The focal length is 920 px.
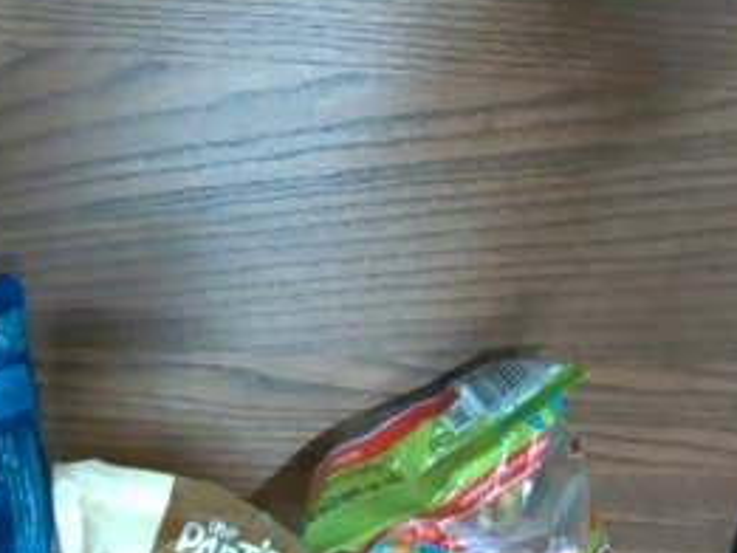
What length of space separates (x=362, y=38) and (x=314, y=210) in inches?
2.94

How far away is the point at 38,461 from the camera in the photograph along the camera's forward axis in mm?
344

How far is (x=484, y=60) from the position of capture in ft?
1.300

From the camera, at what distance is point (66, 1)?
347mm

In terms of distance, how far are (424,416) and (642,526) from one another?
0.413 ft

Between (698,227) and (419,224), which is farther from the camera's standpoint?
(698,227)

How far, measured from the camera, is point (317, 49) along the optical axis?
37.7 cm

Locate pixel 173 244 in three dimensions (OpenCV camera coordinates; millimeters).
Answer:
(-81, -13, 371)

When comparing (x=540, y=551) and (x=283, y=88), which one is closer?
(x=283, y=88)

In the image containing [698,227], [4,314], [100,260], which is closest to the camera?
[4,314]

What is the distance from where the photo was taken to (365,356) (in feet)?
1.310

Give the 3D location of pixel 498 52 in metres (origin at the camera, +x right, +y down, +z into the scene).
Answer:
(0.054, -0.096, 0.397)

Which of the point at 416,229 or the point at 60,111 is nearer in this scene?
the point at 60,111

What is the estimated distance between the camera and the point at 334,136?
0.383 metres

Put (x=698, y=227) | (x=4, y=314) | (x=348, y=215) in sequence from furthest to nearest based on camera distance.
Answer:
(x=698, y=227), (x=348, y=215), (x=4, y=314)

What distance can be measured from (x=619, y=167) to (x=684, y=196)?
0.111 ft

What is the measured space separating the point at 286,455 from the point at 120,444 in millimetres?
71

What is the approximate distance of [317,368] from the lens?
39.4cm

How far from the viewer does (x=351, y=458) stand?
385 mm

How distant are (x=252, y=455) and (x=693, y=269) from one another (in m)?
0.213

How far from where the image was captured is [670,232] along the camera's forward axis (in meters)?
0.429

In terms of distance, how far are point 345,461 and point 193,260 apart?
10.3cm

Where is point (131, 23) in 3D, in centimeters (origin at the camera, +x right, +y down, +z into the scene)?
(-9.6, -10.2, 35.5)
